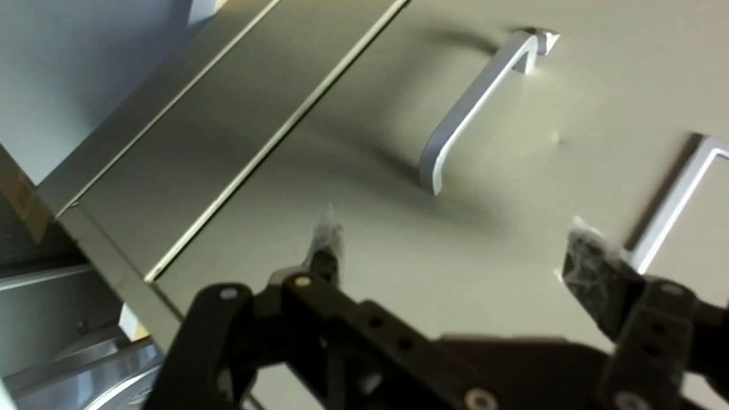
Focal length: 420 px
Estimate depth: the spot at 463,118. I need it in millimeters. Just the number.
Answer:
191
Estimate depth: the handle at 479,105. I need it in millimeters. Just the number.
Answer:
194
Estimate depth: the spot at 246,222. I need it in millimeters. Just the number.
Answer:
218
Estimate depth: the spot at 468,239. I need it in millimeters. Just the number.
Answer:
191
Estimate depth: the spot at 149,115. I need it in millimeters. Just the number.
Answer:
270
